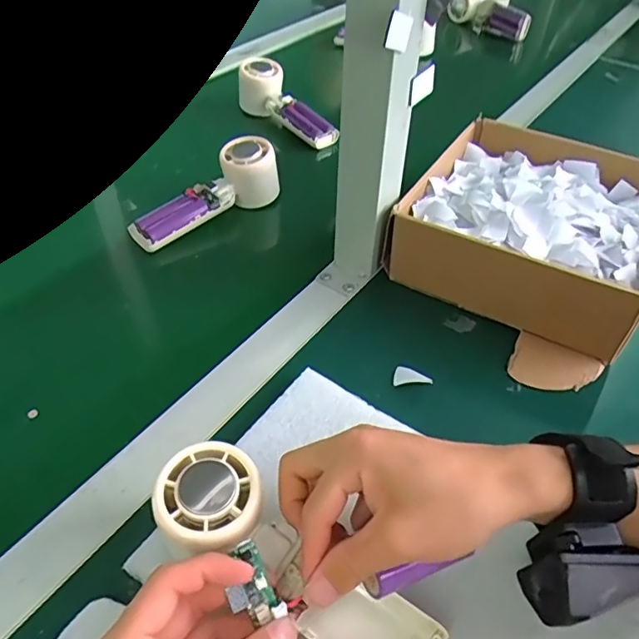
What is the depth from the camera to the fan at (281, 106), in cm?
68.1
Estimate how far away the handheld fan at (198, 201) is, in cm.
54.2
